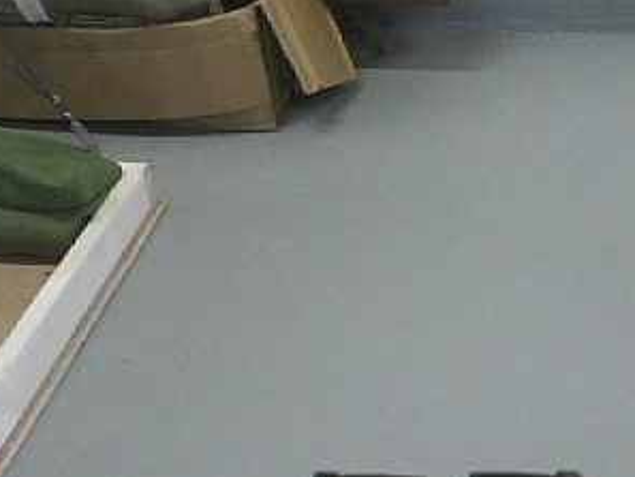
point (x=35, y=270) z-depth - 1.8 m
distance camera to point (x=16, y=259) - 1.8 m
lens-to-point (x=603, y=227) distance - 1.8 m
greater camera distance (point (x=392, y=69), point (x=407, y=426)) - Point (x=392, y=69)
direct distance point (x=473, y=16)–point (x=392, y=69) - 0.3 m
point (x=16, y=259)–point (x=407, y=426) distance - 0.8 m
